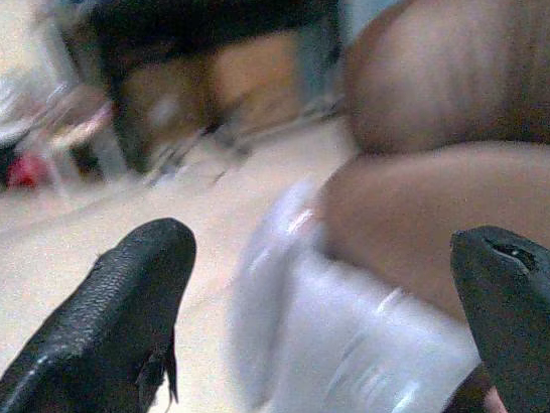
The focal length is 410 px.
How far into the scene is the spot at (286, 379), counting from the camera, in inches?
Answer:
21.7
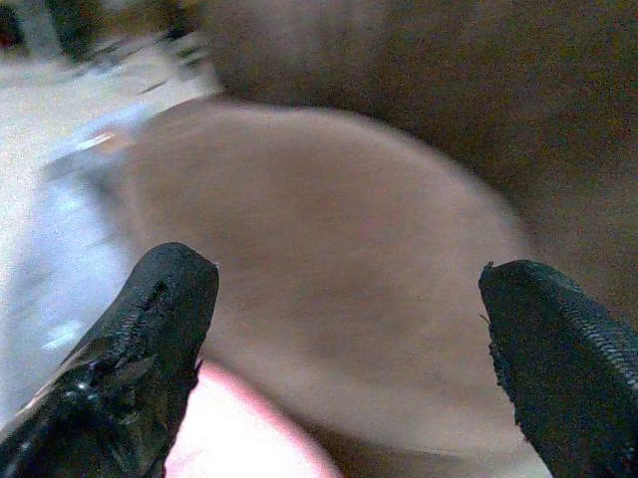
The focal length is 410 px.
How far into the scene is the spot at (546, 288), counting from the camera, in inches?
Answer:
3.2
